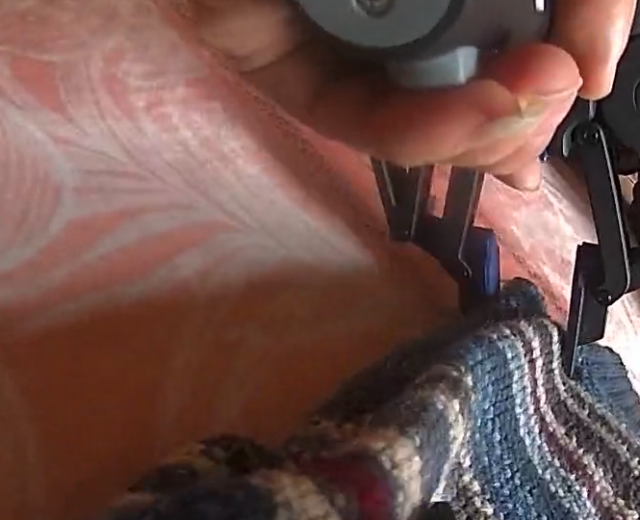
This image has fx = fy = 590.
Let me know the depth of the spot at pixel column 498, row 278. -> 10.3 inches
If I'm looking through this camera, how far away is the spot at pixel column 408, row 292? -> 9.3 inches
Pick the nearer of the spot at pixel column 198, row 121 and the spot at pixel column 273, row 13. -> The spot at pixel column 273, row 13
Which is closer to where the photo was taken from, the spot at pixel column 380, row 347 or the spot at pixel column 358, row 82? -> The spot at pixel column 358, row 82
is the camera less than 4 inches away from the spot at pixel column 50, row 370
Write 1 for yes and 0 for no. -> 0
